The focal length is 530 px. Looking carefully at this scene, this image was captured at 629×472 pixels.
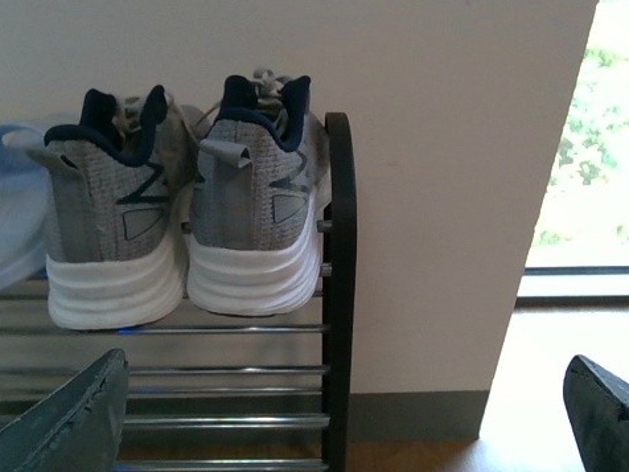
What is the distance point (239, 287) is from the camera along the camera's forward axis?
31.9cm

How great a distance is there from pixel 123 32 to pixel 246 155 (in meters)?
0.32

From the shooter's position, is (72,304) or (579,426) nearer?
(579,426)

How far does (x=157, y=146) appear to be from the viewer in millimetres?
322

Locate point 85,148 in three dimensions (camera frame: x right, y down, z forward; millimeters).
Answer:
(-124, -47, 283)

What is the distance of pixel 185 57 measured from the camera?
1.729 ft

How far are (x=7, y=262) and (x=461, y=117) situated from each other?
453mm

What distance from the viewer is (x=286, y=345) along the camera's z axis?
0.75 meters

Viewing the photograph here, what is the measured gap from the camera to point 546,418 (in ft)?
2.90

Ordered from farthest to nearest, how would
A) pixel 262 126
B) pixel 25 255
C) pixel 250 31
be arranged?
pixel 250 31 > pixel 25 255 > pixel 262 126

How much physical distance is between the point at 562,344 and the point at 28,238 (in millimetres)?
981

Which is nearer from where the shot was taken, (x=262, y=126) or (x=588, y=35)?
(x=262, y=126)

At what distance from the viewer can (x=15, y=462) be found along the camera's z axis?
0.219ft

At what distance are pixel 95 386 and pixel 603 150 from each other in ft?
4.13

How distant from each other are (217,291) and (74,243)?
0.289ft

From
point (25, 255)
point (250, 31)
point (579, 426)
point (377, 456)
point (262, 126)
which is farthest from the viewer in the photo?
point (377, 456)

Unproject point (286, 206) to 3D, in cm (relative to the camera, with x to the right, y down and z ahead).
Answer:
(-1.6, -1.6, 30.1)

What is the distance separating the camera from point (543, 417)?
2.907 ft

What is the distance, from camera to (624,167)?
1169 millimetres

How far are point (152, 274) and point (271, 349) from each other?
0.45 m

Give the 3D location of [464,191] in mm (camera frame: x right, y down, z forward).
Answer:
(175, -52, 619)

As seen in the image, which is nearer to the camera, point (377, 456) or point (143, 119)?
point (143, 119)

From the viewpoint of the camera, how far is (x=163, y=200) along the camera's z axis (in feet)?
1.07
